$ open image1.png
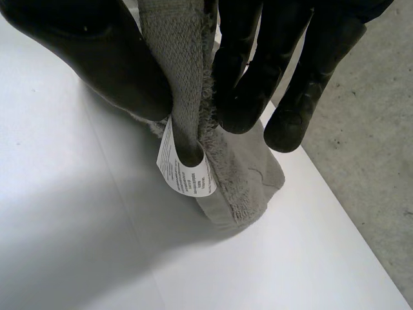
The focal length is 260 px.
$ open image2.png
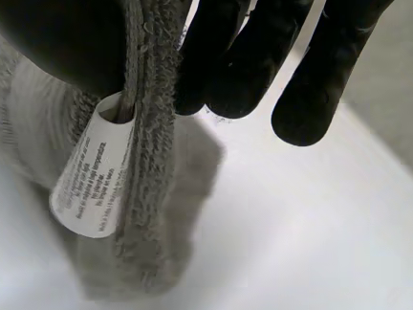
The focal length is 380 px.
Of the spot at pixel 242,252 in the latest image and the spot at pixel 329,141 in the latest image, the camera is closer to the spot at pixel 242,252 in the latest image.
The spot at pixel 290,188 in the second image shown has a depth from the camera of forty-five centimetres.
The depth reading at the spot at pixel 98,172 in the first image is twenty-three centimetres.
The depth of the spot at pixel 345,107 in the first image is fifty-nine centimetres.
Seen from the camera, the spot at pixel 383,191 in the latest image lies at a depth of fifty-seven centimetres.
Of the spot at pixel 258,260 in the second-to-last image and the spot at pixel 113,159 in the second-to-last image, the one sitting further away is the spot at pixel 258,260 in the second-to-last image.
